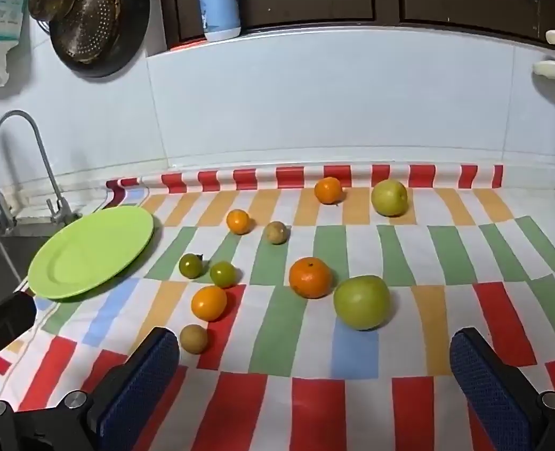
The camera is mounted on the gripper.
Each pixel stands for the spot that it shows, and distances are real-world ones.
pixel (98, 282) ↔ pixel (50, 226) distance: 37cm.
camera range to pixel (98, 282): 35cm.
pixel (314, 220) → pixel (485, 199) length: 27cm.
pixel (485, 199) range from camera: 43cm.
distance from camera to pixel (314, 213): 46cm.
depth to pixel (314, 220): 44cm.
